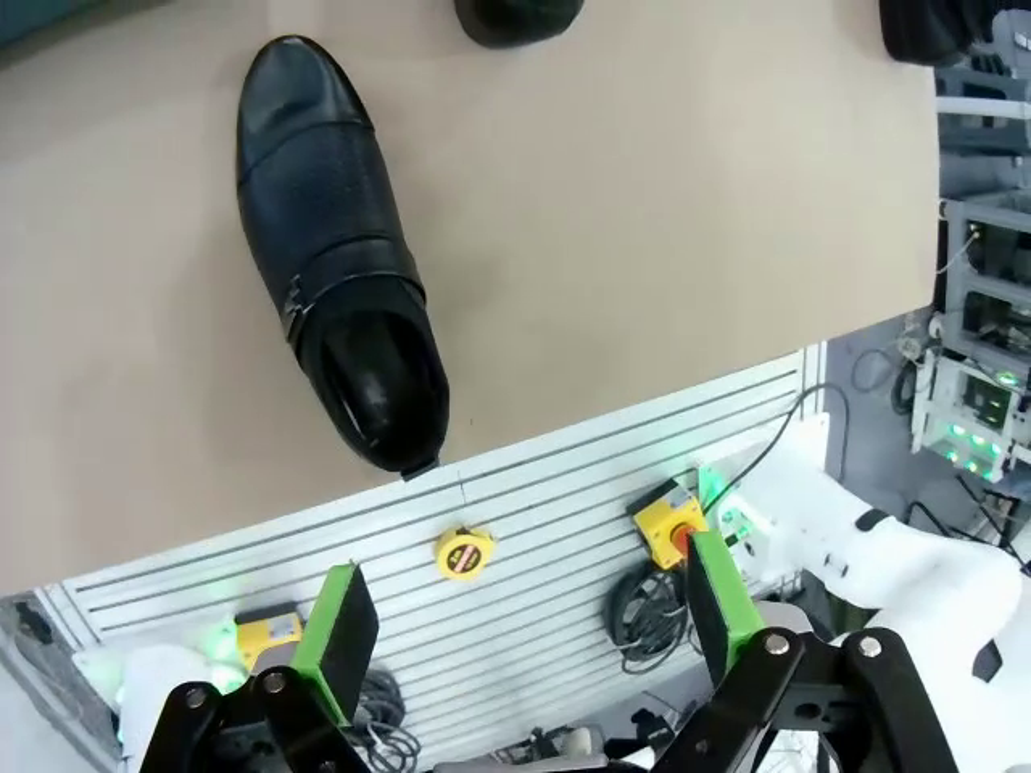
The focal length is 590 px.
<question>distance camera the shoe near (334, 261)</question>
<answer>In camera coordinates, the shoe near (334, 261) has a depth of 11.2 inches.</answer>
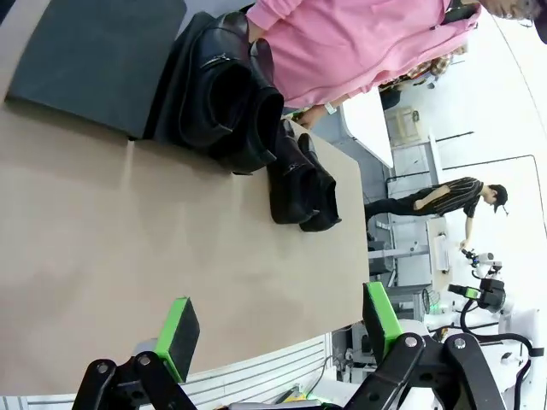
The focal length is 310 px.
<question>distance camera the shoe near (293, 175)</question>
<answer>In camera coordinates, the shoe near (293, 175) has a depth of 26.6 inches.</answer>
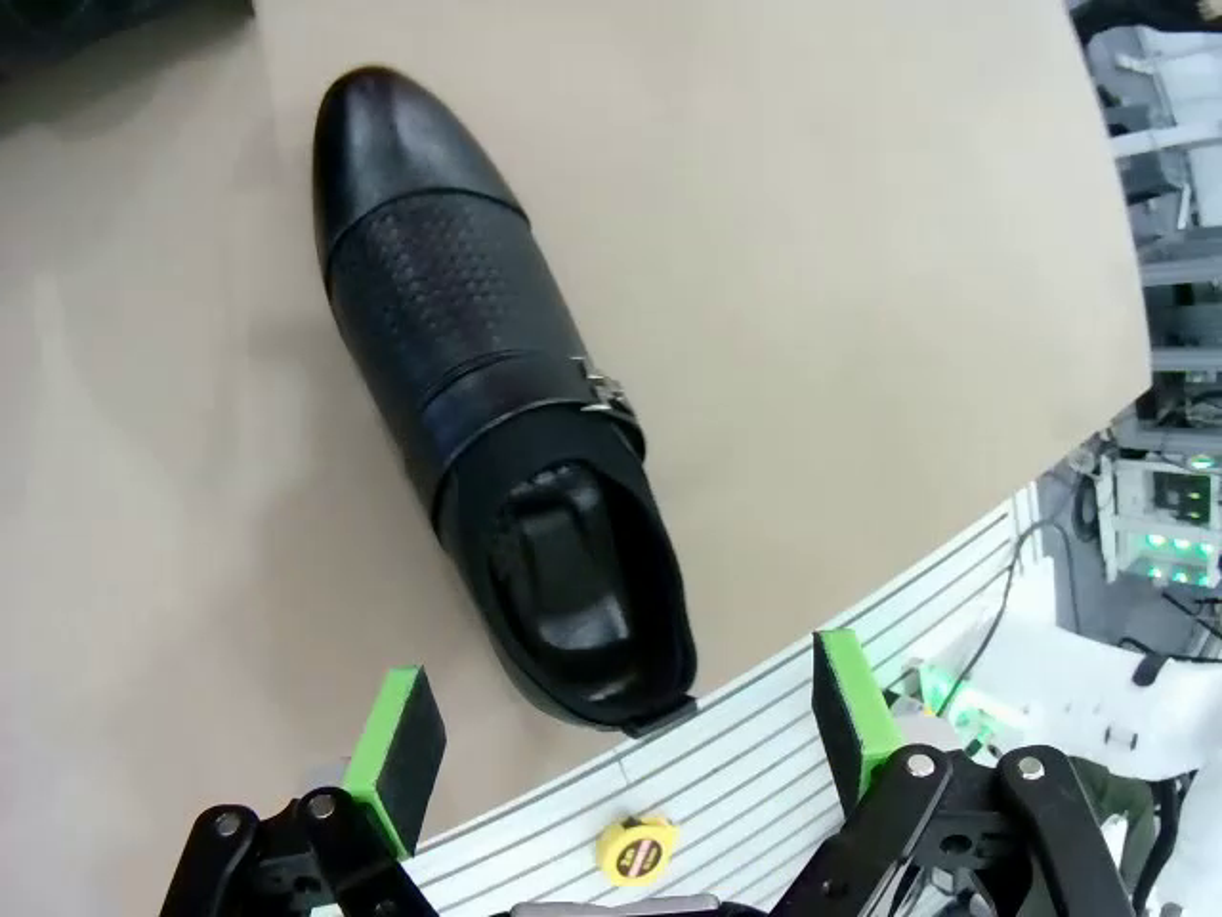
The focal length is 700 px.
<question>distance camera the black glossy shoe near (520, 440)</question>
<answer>In camera coordinates, the black glossy shoe near (520, 440) has a depth of 7.8 inches.</answer>
